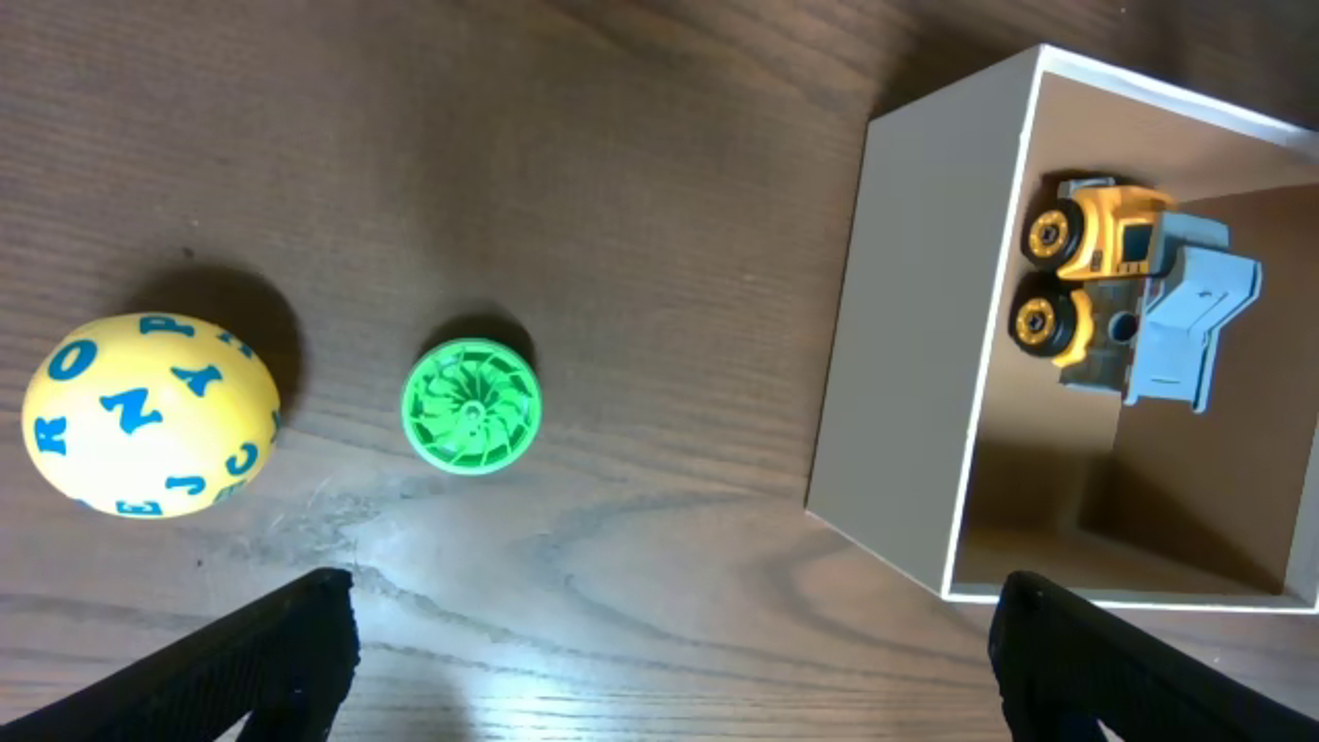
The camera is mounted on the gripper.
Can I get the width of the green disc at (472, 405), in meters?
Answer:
about 0.052 meters
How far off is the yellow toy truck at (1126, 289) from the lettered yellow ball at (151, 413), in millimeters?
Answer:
about 370 millimeters
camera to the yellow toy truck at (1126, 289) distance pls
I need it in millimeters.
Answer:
about 295 millimeters
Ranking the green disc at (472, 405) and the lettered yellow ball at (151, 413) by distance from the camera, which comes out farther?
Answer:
the green disc
